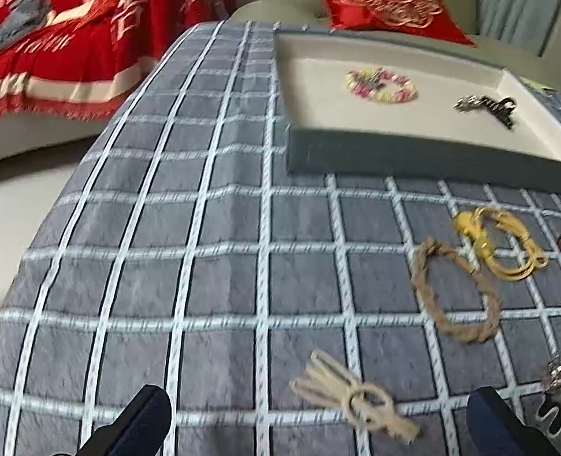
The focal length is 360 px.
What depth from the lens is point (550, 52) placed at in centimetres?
93.7

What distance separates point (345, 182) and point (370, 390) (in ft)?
0.426

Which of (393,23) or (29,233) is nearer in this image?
(393,23)

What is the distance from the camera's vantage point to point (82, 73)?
31.20 inches

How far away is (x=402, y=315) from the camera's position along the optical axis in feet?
0.516

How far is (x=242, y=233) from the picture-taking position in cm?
18.9

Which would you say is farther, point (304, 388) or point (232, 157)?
point (232, 157)

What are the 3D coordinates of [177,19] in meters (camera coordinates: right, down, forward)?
(-0.263, -0.525, 0.754)

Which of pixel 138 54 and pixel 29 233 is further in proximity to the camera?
pixel 29 233

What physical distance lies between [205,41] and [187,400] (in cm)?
40.6

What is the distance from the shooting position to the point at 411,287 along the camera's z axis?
0.168m

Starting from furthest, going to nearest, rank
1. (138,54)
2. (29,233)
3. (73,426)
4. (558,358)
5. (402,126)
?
(29,233)
(138,54)
(402,126)
(558,358)
(73,426)

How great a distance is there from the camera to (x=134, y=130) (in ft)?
0.825

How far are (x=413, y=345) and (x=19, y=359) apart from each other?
0.621 feet

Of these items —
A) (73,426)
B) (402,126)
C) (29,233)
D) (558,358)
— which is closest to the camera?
(73,426)

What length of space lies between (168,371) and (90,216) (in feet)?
0.364

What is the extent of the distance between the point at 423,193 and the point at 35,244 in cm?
24.4

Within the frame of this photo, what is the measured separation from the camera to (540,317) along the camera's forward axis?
0.157 metres

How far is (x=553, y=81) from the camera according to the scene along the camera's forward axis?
71.7 cm

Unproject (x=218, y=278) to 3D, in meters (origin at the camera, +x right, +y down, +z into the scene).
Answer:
(-0.030, 0.024, 0.170)

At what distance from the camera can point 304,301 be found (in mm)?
162

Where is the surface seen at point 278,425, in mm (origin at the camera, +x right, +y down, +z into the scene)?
(-2, 76, 123)

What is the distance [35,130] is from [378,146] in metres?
1.106
